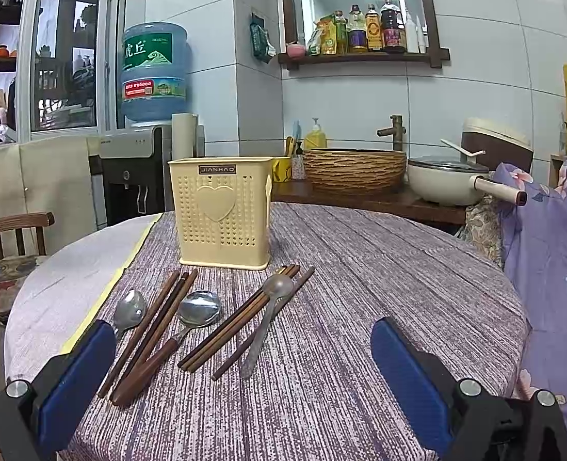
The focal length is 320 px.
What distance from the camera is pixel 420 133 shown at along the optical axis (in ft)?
4.015

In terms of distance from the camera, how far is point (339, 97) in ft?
4.342

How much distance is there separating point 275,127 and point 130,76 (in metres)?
0.675

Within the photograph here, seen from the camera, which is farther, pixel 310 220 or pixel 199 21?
pixel 199 21

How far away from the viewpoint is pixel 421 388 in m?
0.077

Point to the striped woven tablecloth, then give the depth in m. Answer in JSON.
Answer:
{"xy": [293, 413], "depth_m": 0.199}

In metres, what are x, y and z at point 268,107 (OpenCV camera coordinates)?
(-0.057, -0.534, 1.312)

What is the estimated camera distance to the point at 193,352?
26.0 centimetres

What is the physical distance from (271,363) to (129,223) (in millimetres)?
552

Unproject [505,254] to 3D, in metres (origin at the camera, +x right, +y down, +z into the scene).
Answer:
(0.622, 0.064, 0.721)

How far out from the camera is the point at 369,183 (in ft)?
3.242

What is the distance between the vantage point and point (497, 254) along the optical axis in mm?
762

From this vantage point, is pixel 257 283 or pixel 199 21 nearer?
pixel 257 283

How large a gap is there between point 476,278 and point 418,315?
0.160 metres

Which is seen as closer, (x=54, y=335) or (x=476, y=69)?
(x=54, y=335)

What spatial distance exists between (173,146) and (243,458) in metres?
1.004

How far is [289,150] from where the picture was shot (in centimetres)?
141.3

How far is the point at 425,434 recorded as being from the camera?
0.069 meters
